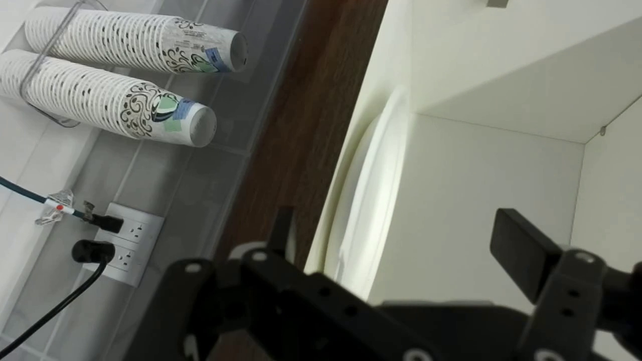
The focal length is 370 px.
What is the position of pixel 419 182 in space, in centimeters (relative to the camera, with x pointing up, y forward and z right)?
(0.0, 52.4, 13.6)

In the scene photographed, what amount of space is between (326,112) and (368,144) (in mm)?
40

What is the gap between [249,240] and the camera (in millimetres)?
221

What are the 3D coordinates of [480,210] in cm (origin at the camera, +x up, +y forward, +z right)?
(-3.8, 49.5, 21.2)

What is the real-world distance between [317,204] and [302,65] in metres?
0.098

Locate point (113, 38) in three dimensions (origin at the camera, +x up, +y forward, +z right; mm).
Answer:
(231, 589, -336)

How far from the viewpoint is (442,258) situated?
0.488 metres

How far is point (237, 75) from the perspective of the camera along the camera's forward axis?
68.0 centimetres

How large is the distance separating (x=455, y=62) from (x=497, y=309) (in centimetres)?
38.0

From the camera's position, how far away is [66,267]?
62.3cm

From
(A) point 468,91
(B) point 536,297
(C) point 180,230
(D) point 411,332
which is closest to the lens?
(D) point 411,332

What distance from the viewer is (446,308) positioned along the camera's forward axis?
94 millimetres

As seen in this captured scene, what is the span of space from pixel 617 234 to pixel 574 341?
386mm

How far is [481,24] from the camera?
35.6 centimetres

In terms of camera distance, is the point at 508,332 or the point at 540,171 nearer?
the point at 508,332

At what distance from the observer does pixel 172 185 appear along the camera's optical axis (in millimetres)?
634

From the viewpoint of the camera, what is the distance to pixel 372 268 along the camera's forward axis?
14.37 inches

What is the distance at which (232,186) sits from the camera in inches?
24.11

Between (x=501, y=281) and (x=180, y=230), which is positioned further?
(x=180, y=230)

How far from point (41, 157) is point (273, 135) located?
674mm

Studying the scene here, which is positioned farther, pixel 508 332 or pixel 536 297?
pixel 536 297

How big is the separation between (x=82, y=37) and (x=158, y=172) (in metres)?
0.248

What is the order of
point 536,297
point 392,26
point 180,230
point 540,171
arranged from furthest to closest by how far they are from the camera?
point 180,230, point 540,171, point 392,26, point 536,297
